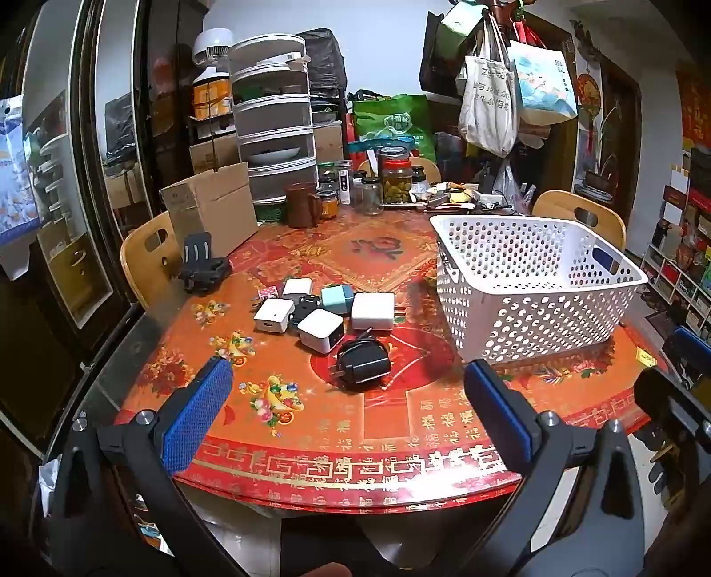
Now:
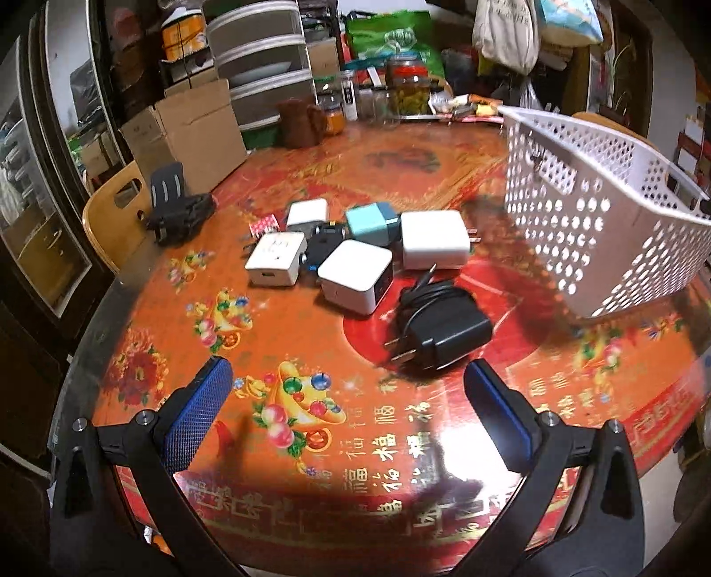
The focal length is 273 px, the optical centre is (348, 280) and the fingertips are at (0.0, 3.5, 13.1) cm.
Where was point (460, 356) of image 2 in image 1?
[369, 378]
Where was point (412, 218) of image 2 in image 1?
[361, 297]
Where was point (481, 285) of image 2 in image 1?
[403, 341]
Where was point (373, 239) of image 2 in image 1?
[336, 309]
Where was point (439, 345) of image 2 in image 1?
[355, 368]
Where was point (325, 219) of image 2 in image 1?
[308, 293]
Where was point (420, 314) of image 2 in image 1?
[348, 353]
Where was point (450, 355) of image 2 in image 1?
[363, 376]
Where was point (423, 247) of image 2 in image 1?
[364, 316]
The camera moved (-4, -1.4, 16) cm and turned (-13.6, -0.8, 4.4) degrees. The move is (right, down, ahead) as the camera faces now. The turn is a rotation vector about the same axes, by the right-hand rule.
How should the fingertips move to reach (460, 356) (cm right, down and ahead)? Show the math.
In image 1: (369, 378)
Lens distortion: too large to triangulate
Depth ≈ 17.2 cm
Right of the camera ≈ 7.7 cm
Down from the camera ≈ 5.3 cm
From the fingertips = (right, down, depth) − fingertips = (7.7, 5.3, 17.2) − (0.0, 3.5, 13.1) = (7.7, 1.8, 4.1) cm
Would closing now pinch that exact spot? no
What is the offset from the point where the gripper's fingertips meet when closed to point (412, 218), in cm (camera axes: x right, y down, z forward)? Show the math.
In image 1: (361, 297)
Lens distortion: small
Corrected for the turn = (361, 297) rotated by (13.6, 0.8, -4.4) degrees = (364, 231)
Disparity in x = 364 − 412 = -48 px
Pixels from centre = 364 − 348 = 16 px
Depth = (focal length × move right − pixels from centre × move ahead) ÷ disparity = (273 × (-4) − 16 × 16) ÷ (-48) = (-1092 − 256) ÷ (-48) = -1348 ÷ (-48) = 28.1 cm
Right of the camera ≈ 6.8 cm
Down from the camera ≈ -6.6 cm
From the fingertips = (right, down, depth) − fingertips = (6.8, -6.6, 28.1) − (0.0, 3.5, 13.1) = (6.8, -10.1, 15.0) cm
Would closing now pinch that exact spot? no
